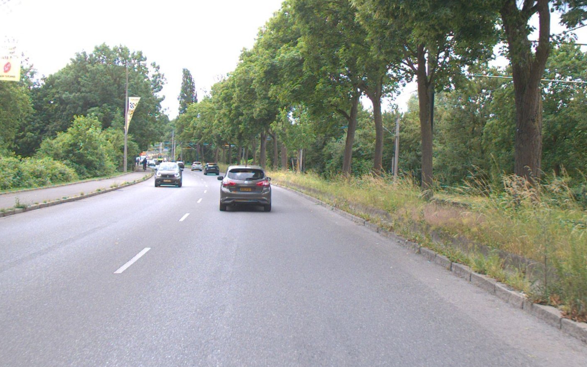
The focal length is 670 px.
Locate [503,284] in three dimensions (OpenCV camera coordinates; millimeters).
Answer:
(2636, 1212, 8453)

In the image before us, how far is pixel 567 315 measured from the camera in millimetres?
6715

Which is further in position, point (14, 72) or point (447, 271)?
point (14, 72)

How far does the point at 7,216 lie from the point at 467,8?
45.8ft

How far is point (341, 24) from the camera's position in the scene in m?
20.3

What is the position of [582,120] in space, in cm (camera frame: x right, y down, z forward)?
(1678, -347, 3887)

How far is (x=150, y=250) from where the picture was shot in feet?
40.1

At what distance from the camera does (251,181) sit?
71.9 ft

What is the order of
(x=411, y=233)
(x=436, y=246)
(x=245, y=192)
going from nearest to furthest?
(x=436, y=246) → (x=411, y=233) → (x=245, y=192)

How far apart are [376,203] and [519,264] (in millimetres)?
10979

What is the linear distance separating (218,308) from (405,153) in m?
61.8

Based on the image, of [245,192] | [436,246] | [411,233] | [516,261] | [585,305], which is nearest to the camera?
[585,305]

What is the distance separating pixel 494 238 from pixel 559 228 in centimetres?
170

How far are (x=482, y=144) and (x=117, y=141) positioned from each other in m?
39.3

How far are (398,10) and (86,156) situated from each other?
138 feet

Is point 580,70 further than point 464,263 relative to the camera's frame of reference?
Yes

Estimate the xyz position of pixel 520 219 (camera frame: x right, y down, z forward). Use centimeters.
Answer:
(319, 48, 943)

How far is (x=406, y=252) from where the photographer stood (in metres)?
12.4

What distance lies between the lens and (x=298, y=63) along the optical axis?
28355 mm

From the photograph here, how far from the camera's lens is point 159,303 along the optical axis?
7558mm

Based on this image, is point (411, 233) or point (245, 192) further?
point (245, 192)

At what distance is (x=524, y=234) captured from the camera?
375 inches

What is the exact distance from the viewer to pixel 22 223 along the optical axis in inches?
675
